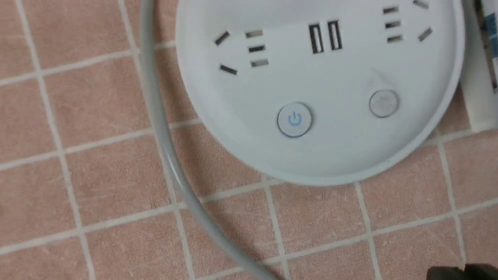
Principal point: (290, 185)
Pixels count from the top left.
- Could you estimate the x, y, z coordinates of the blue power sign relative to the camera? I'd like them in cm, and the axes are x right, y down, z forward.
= [0.2, -3.2, 21.9]
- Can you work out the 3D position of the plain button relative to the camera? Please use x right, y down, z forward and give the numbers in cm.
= [4.7, -4.1, 22.5]
